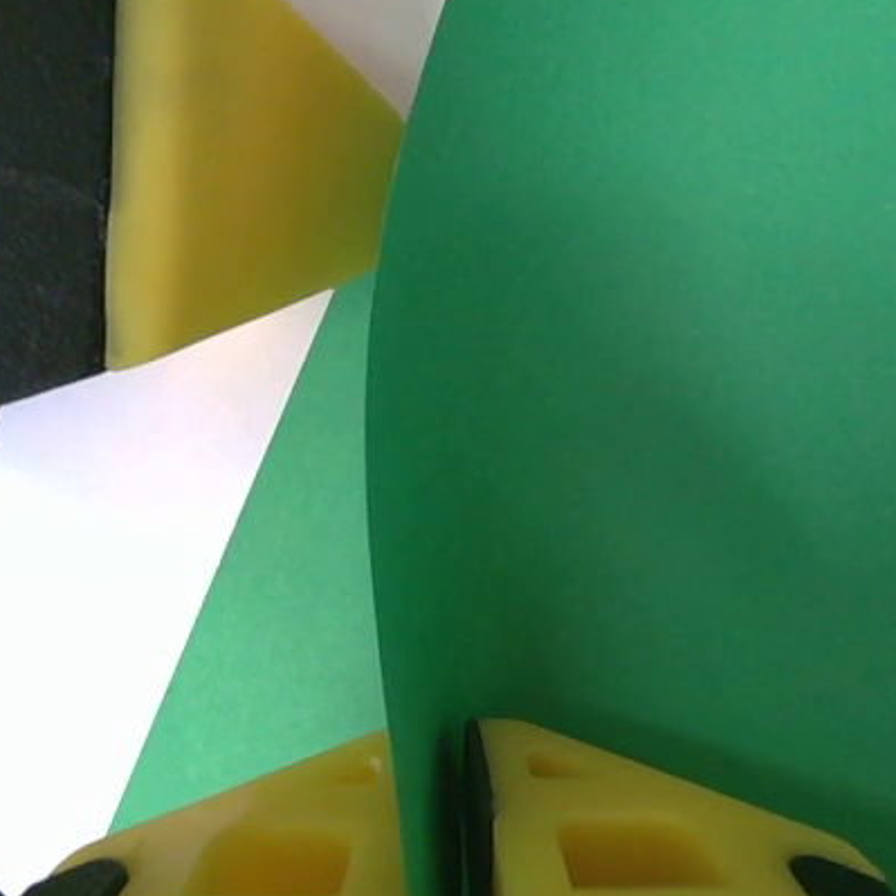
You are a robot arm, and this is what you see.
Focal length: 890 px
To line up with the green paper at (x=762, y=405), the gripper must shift right.
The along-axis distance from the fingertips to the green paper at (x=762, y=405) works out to 0.6cm.
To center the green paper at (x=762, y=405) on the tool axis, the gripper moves 2.8cm to the right and 3.9cm up.
